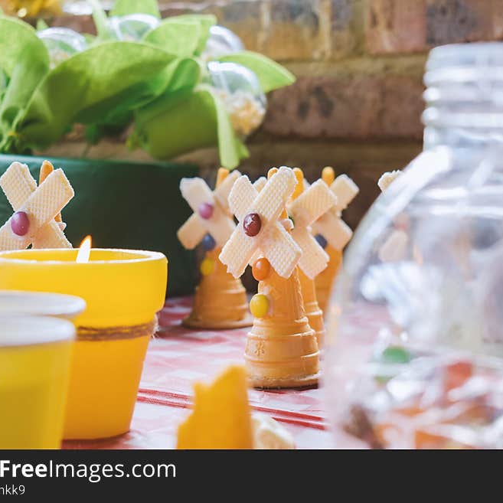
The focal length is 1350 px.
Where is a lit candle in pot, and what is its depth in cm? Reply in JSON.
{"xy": [98, 328], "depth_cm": 62.9}
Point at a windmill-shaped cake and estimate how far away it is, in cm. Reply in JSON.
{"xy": [276, 284], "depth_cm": 80.9}
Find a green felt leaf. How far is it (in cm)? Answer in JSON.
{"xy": [93, 87], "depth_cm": 103.5}
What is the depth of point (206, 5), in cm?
126.7
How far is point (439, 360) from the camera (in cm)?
55.5
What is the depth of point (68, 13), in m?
1.321
